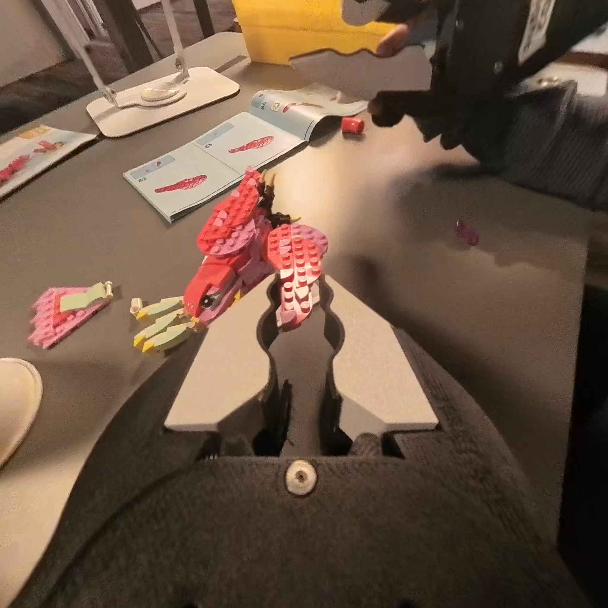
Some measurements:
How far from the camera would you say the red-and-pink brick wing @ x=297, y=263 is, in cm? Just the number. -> 14.8
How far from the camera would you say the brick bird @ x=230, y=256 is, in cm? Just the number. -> 18.6
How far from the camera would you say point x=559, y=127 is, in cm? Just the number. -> 21.3
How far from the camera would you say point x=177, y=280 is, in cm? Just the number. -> 22.5
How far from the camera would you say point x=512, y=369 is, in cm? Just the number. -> 16.7
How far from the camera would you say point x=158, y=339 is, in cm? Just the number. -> 17.8
